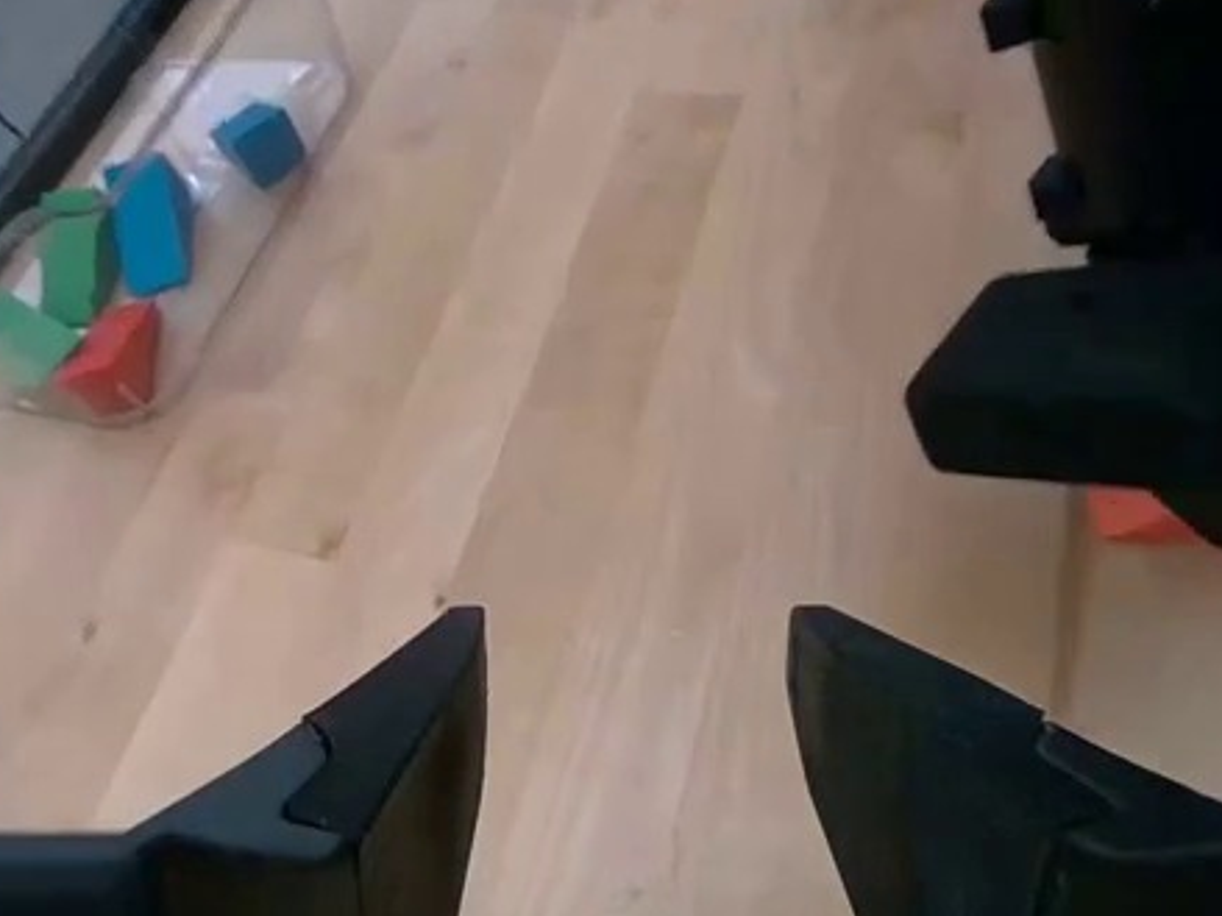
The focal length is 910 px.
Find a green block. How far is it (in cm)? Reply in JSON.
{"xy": [15, 338], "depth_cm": 38.0}
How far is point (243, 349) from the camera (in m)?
0.39
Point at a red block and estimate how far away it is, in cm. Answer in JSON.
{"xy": [107, 371], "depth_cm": 36.5}
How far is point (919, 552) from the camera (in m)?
0.28
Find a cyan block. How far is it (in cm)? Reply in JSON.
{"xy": [254, 135], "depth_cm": 42.6}
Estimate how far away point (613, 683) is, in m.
0.28
